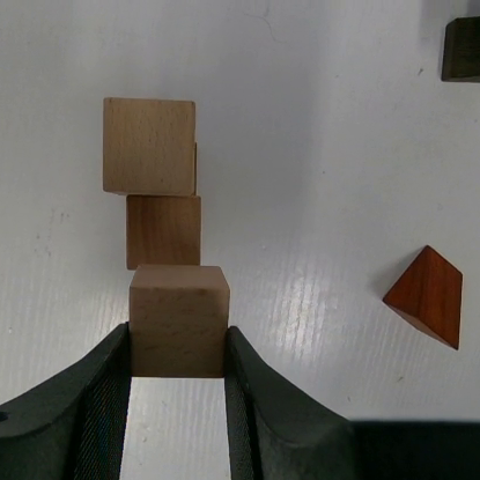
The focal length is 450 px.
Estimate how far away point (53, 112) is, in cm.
24.2
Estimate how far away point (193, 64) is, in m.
0.240
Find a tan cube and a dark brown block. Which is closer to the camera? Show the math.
Tan cube: pixel (178, 303), depth: about 13.9 cm
Dark brown block: pixel (425, 295), depth: about 23.8 cm
Depths: 13.9 < 23.8
Closer to the camera: tan cube
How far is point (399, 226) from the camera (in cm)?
25.9
